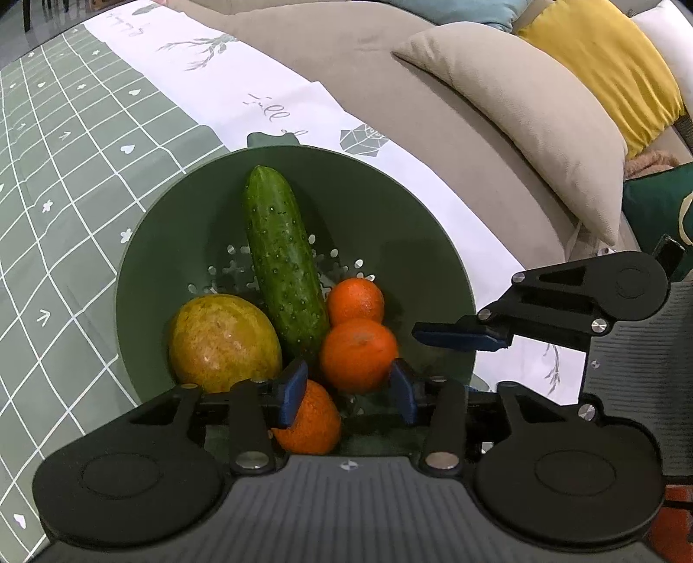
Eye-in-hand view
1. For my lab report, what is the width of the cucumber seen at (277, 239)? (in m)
That'd be about 0.036 m.
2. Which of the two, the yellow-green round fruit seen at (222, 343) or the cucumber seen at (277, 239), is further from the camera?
The cucumber is the more distant one.
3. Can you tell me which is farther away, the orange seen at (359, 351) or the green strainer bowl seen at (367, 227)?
It's the green strainer bowl.
